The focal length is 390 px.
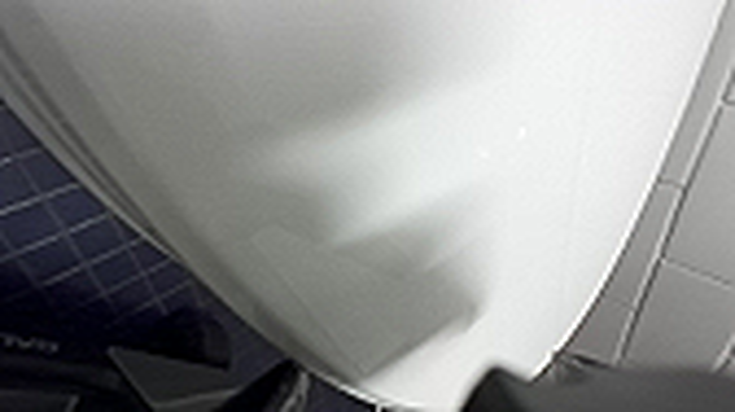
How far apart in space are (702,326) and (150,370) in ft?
1.910

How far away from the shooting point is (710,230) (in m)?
0.365

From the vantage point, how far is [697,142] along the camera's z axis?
348 millimetres

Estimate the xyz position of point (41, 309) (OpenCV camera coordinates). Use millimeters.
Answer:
(-415, 119, 506)

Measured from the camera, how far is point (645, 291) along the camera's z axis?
0.431 metres

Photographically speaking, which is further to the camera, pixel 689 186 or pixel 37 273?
pixel 37 273

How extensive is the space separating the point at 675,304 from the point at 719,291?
0.041 m

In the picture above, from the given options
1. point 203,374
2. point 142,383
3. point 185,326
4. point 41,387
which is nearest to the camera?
point 41,387

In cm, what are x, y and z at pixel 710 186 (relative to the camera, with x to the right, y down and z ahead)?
(31.7, -2.8, 35.3)

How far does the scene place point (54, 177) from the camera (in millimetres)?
469

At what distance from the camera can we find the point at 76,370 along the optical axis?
1.168ft

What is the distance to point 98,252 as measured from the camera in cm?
53.0

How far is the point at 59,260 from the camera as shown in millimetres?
501

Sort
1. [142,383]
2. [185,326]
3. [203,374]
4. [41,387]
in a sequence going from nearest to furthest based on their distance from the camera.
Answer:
[41,387] < [142,383] < [203,374] < [185,326]

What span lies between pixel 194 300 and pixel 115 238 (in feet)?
0.565

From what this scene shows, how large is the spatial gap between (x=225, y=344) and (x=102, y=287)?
188 millimetres

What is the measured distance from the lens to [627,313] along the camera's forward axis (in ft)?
1.502

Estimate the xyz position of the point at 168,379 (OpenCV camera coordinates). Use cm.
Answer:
(-21.3, 17.8, 43.0)

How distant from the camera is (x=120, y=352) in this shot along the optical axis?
0.408m

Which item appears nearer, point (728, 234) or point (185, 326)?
point (728, 234)

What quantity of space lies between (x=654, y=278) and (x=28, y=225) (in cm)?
71.8

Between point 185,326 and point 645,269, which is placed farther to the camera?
point 185,326

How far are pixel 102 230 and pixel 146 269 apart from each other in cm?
8.9
